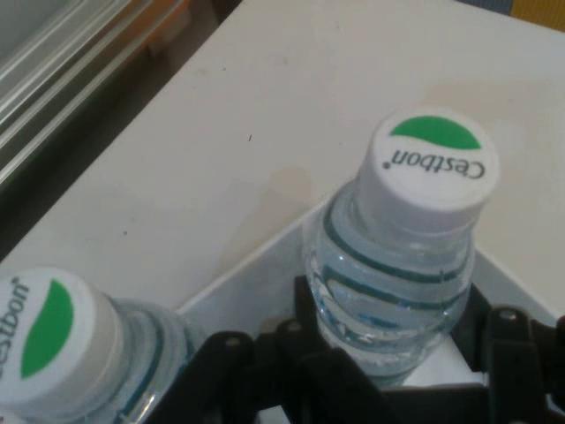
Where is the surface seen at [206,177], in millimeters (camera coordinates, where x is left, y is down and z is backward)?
(54, -23, -374)

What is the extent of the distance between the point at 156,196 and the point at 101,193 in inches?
1.58

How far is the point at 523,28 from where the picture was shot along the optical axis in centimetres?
41.2

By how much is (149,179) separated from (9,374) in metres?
0.273

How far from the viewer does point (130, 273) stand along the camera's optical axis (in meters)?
0.343

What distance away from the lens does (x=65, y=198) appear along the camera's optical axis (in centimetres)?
37.8

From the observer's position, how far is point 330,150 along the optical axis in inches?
14.72

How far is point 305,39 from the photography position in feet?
1.420

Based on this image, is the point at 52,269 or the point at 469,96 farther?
the point at 469,96

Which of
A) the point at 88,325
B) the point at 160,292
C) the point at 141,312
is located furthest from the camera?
the point at 160,292

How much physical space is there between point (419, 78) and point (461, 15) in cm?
7.4

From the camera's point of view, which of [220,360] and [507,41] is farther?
[507,41]

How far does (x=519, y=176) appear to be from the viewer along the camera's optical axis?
34.7cm

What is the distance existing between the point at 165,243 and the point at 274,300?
9.1 cm

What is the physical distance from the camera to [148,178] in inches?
14.91

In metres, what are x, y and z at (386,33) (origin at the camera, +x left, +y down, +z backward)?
(-0.082, -0.141, -0.426)

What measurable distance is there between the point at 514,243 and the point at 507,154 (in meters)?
0.066

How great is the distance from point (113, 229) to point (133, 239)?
0.058ft

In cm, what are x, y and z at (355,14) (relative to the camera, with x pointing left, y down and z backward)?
(-5.9, -16.2, -44.1)

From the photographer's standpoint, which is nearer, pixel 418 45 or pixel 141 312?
pixel 141 312

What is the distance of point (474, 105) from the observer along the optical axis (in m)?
0.380

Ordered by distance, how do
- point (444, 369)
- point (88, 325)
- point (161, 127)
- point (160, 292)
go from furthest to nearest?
1. point (161, 127)
2. point (160, 292)
3. point (444, 369)
4. point (88, 325)

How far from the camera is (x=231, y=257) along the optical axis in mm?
341
